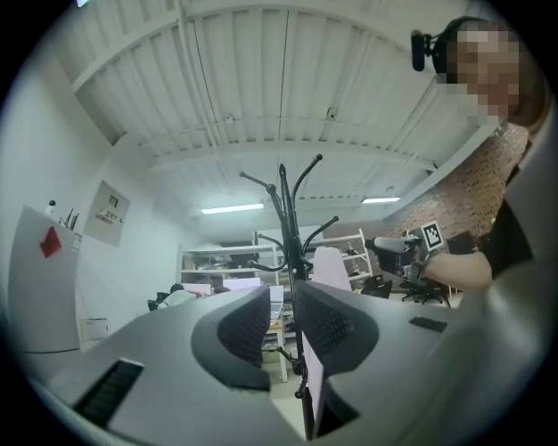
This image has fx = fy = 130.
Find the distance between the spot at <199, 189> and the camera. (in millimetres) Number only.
2227
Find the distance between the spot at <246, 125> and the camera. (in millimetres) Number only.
1314
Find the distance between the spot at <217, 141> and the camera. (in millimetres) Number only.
1435
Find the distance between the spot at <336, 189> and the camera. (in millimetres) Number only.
2745
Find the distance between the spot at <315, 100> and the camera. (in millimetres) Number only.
1079
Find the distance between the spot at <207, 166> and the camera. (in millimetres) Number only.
1789
